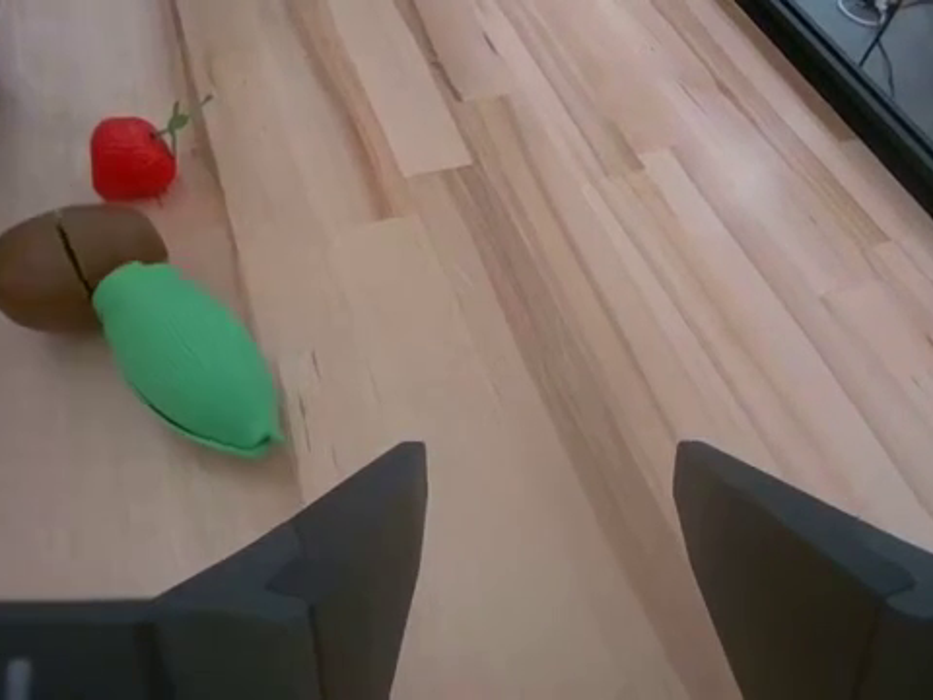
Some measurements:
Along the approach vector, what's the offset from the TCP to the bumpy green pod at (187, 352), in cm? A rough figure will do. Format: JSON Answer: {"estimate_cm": 13}
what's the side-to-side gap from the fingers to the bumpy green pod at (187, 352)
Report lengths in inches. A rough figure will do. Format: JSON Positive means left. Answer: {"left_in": 5}
